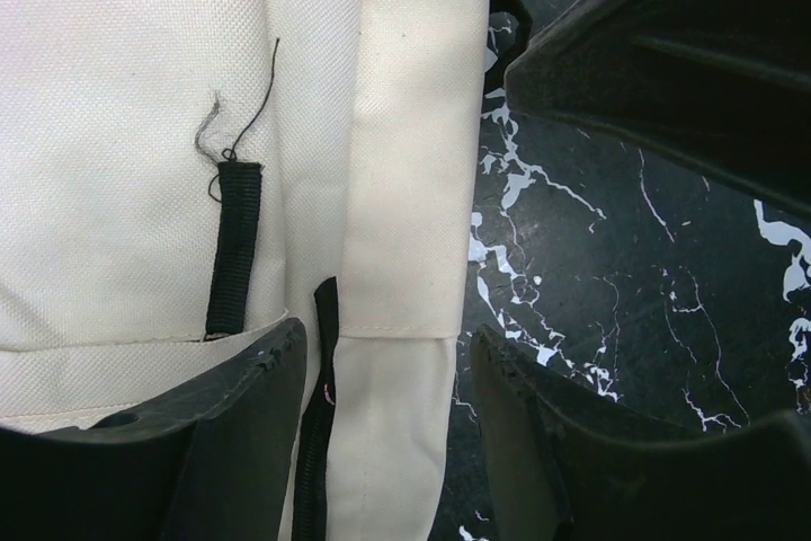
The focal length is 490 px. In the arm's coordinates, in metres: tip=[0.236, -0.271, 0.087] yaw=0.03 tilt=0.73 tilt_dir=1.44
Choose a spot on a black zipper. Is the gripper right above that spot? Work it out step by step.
Black zipper: at (319, 428)
Spot straight below the gripper: (373, 307)
Offset right in the picture: about -0.021 m
Offset up in the picture: about -0.045 m
Picture right, in the arm's axes = (cos(yaw), sin(yaw)) = (cos(0.03), sin(0.03)) = (1.000, 0.030)
Picture up, in the arm's axes = (-sin(yaw), cos(yaw)) = (-0.030, 1.000)
Move = offset right * picture right + offset up * picture up = -0.021 * (1.000, 0.030) + (-0.045) * (-0.030, 1.000) = (-0.020, -0.046) m
Goal = tip + move = (0.236, -0.271) + (-0.020, -0.046) = (0.216, -0.317) m
Distance to move = sqrt((-0.020)^2 + (-0.046)^2) = 0.050 m
Lined up (within 0.02 m)? 0.050 >= 0.02, so no
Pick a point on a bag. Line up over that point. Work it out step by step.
Bag: at (71, 169)
Spot straight below the gripper: (373, 307)
Offset right in the picture: about -0.079 m
Offset up in the picture: about 0.047 m
Picture right, in the arm's axes = (cos(yaw), sin(yaw)) = (cos(0.03), sin(0.03)) = (1.000, 0.030)
Picture up, in the arm's axes = (-sin(yaw), cos(yaw)) = (-0.030, 1.000)
Move = offset right * picture right + offset up * picture up = -0.079 * (1.000, 0.030) + 0.047 * (-0.030, 1.000) = (-0.080, 0.045) m
Goal = tip + move = (0.236, -0.271) + (-0.080, 0.045) = (0.156, -0.226) m
Distance to move = sqrt((-0.080)^2 + 0.045^2) = 0.092 m
Already lined up (within 0.02 m)? 0.092 >= 0.02, so no
